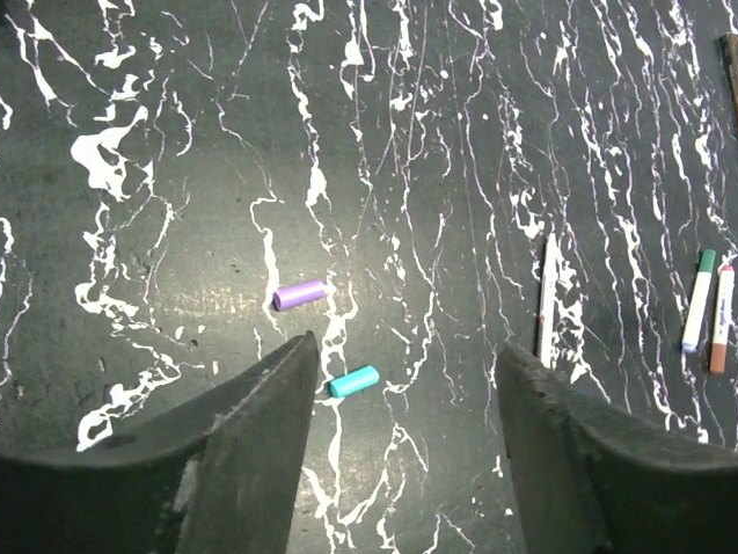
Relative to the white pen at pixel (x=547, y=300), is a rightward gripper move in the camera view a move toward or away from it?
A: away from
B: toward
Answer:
B: toward
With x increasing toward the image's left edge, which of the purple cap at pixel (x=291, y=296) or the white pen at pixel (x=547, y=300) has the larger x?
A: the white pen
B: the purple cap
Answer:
B: the purple cap
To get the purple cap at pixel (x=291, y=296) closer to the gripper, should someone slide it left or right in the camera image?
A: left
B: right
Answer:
B: right
